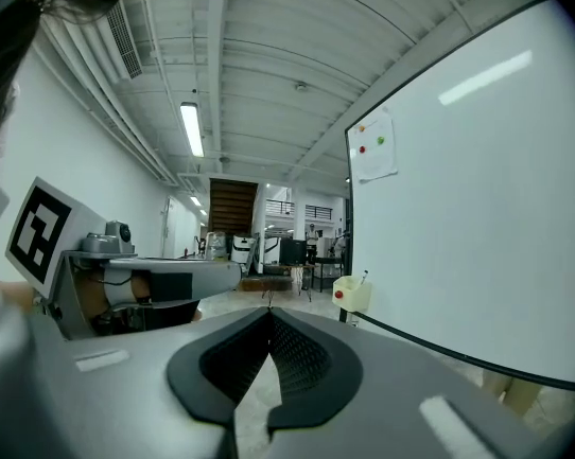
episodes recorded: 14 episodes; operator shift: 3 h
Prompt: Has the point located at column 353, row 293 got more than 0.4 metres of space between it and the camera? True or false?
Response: True

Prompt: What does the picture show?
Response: A wide-angle view past a dark two-fingered gripper into a white-walled indoor workspace, with a large whiteboard on the right and a black-and-white square marker on the left.

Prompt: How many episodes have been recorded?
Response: 14 episodes

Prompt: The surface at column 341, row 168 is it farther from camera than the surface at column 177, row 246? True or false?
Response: False

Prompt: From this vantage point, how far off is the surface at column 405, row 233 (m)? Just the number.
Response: 0.43

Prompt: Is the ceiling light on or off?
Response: The ceiling light is on.

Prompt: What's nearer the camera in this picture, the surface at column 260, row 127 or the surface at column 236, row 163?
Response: surface at column 260, row 127

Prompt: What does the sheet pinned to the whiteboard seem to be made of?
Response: It looks like it's made of paper.

